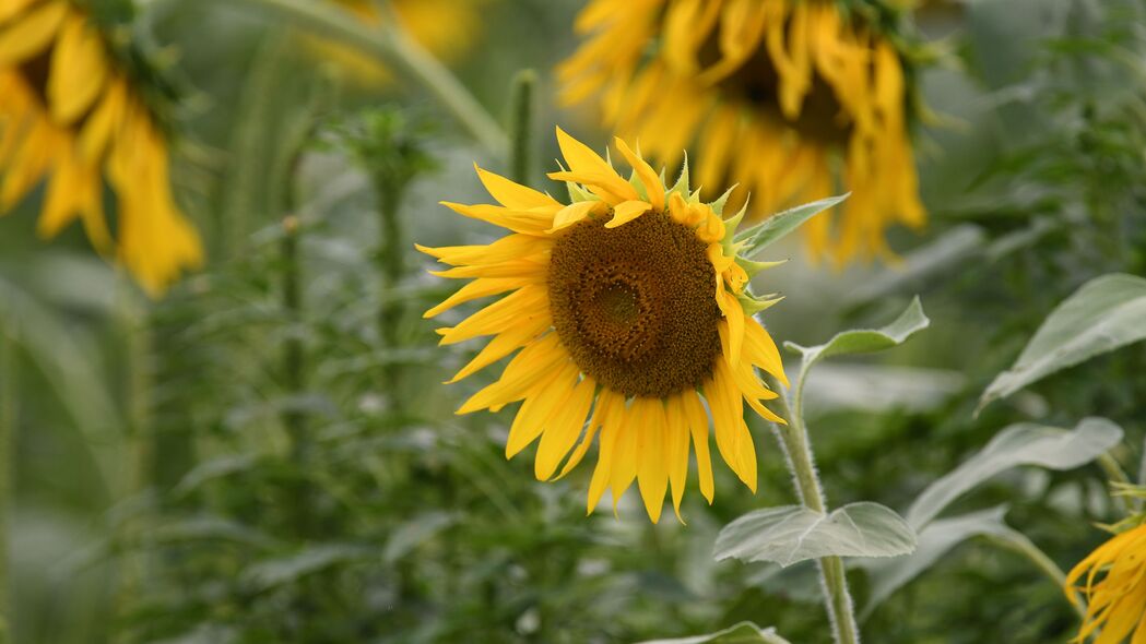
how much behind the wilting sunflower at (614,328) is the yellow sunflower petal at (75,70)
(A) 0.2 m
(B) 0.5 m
B

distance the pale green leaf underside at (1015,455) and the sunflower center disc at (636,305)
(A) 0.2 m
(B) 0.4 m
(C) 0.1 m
A

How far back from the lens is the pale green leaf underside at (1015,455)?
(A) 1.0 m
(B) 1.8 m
A

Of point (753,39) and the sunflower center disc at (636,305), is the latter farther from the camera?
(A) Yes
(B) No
B

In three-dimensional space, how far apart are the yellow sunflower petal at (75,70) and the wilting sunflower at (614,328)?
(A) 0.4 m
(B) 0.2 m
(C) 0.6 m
C

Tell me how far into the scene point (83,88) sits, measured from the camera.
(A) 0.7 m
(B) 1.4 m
B

